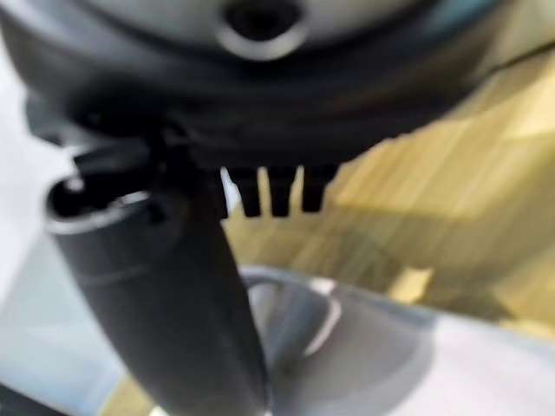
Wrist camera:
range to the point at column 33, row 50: 1.7 inches
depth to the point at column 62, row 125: 2.1 inches
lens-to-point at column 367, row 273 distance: 5.9 inches
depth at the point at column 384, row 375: 4.1 inches
